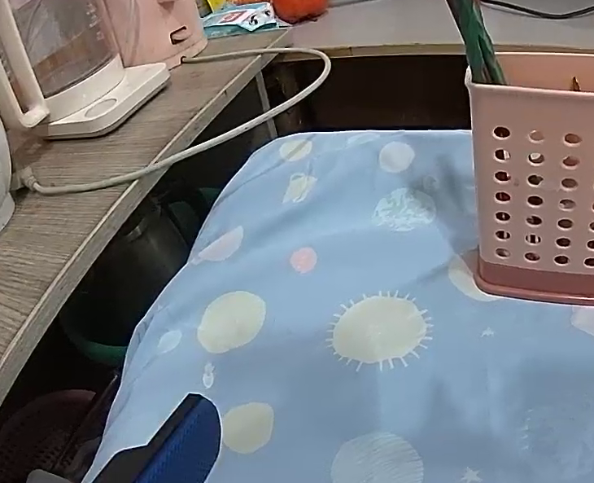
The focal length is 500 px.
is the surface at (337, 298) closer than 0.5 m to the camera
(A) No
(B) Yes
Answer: B
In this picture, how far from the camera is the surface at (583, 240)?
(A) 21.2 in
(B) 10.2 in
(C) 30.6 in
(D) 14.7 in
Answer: B
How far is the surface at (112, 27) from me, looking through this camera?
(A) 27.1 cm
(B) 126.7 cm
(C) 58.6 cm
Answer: C
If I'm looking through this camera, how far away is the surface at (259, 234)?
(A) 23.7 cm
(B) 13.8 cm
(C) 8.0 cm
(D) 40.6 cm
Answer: D
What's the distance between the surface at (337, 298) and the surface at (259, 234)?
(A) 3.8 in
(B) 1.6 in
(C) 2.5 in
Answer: A
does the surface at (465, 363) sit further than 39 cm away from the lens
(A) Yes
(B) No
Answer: B
